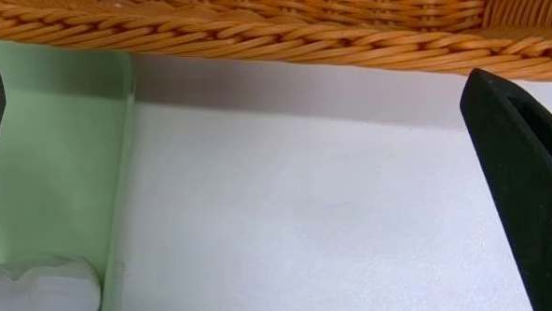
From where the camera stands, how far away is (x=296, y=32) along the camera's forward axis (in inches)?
9.28

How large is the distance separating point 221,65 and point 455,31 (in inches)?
4.69

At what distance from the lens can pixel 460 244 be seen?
0.319 metres

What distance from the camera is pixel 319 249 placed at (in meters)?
0.316

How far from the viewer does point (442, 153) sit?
324 mm

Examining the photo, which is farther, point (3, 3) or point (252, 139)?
point (252, 139)

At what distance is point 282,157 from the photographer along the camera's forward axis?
0.321m

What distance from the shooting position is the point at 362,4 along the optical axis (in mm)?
317

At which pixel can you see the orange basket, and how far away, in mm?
[285, 42], 236 mm

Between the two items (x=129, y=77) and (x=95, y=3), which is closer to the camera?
(x=95, y=3)

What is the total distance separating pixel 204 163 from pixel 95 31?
106 millimetres

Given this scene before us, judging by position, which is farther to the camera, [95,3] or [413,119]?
[413,119]

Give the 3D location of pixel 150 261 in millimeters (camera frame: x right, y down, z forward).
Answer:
(-66, 55, 311)

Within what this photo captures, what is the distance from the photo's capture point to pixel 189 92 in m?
0.323

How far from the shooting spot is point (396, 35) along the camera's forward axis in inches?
9.29

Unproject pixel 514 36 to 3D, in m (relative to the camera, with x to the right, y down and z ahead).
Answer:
(0.091, -0.046, 0.249)

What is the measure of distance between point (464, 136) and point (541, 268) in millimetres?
234

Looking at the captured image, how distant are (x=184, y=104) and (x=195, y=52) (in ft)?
0.287
